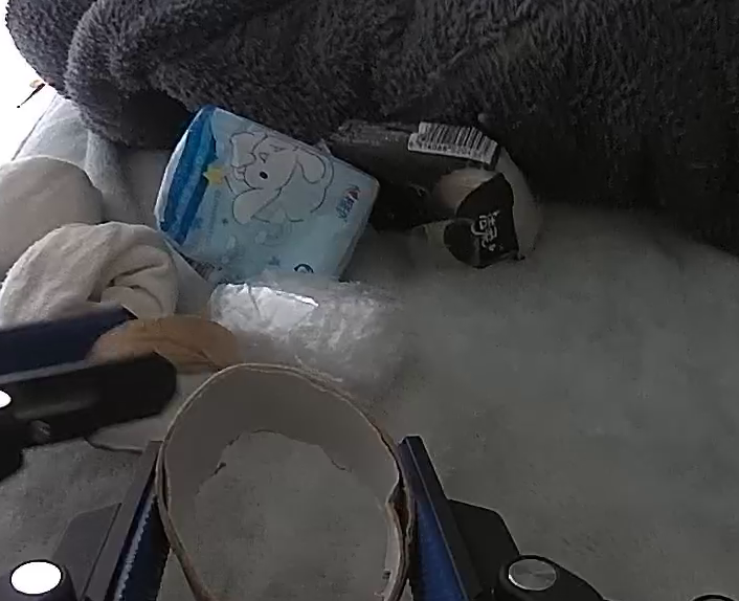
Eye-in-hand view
Q: Of the two, pixel [53, 576] and the pale fleecy bed cover at [704, 420], which one is farther back?
A: pale fleecy bed cover at [704, 420]
Q: What depth would a depth sensor at the camera report for pixel [658, 315] (mm)? No need to be exact. Just the number.
A: 196
Q: How far does the camera sit from pixel [270, 306] (mm)? No need to be exact. Just the number.
A: 195
Q: I'd like to know which is nearer the camera: pixel [482, 330] or pixel [68, 188].
A: pixel [482, 330]
Q: pixel [203, 102] or pixel [648, 171] nearer to camera
A: pixel [648, 171]
Q: Distance between the pale fleecy bed cover at [704, 420] and pixel [482, 330] please
Report lengths in mm. No need to be exact. Just the number.
A: 78
Q: how far between pixel [648, 171] and pixel [203, 102]
Report lengths in mm. No need to be exact. Just the number.
A: 180
